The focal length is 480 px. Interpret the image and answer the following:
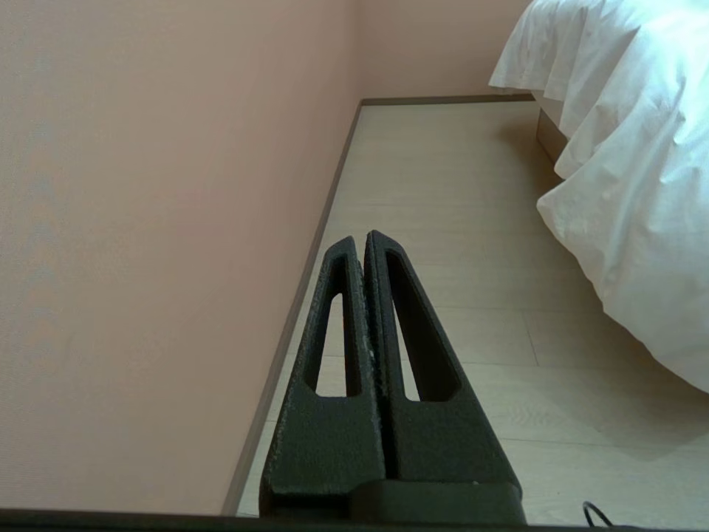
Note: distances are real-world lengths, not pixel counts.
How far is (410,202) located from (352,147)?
0.66 metres

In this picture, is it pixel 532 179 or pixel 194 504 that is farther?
pixel 532 179

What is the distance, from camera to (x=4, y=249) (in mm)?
314

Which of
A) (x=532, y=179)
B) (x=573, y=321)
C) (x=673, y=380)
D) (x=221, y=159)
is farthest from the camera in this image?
(x=532, y=179)

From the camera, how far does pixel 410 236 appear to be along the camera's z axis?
152.6 centimetres

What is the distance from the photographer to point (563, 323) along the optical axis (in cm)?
115.6

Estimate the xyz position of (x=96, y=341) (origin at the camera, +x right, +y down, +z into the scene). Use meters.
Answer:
(-0.235, 0.069, 0.419)

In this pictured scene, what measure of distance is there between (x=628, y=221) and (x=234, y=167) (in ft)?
2.00

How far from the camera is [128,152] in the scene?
18.34 inches

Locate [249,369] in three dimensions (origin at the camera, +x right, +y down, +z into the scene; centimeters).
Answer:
(-19.3, 19.1, 87.2)

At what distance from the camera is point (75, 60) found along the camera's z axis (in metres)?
0.39

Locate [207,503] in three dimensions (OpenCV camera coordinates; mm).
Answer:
(-214, 345, 677)

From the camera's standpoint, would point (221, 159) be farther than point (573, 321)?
No

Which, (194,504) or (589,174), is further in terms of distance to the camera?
(589,174)

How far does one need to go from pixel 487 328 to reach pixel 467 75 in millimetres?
2073

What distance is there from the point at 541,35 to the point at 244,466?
1.71 meters

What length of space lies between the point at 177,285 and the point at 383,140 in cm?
191.8

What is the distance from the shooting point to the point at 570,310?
46.94 inches

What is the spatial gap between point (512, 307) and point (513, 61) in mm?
1381

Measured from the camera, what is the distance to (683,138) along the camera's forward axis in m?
0.69

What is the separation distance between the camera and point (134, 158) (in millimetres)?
475

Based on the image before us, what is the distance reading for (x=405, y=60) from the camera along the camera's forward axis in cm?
276.6

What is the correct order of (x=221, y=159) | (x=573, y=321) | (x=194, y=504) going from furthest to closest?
1. (x=573, y=321)
2. (x=221, y=159)
3. (x=194, y=504)
